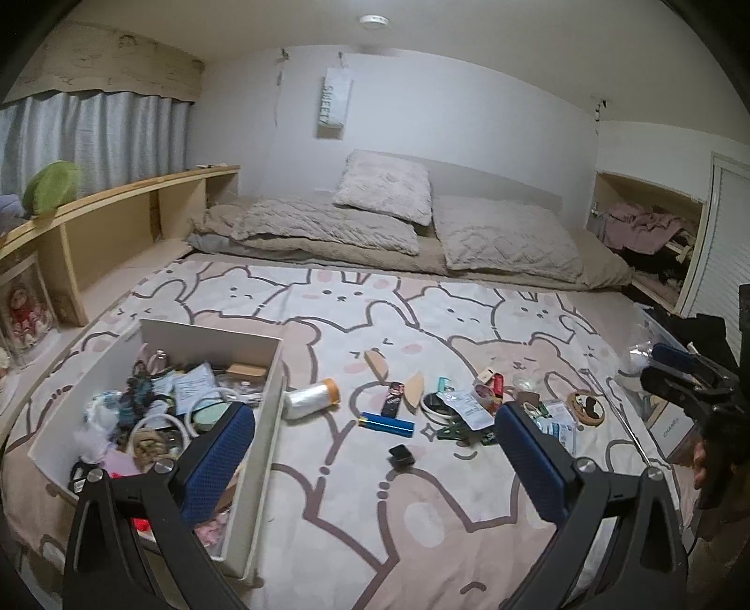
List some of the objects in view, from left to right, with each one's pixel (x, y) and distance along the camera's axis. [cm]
1. blue lighter: [393, 425]; 41.1 cm
2. white fluffy pillow: [397, 188]; 105.4 cm
3. small black box: [401, 458]; 34.5 cm
4. white fluffy pillow: [473, 233]; 102.2 cm
5. brown round hair tie: [587, 407]; 44.8 cm

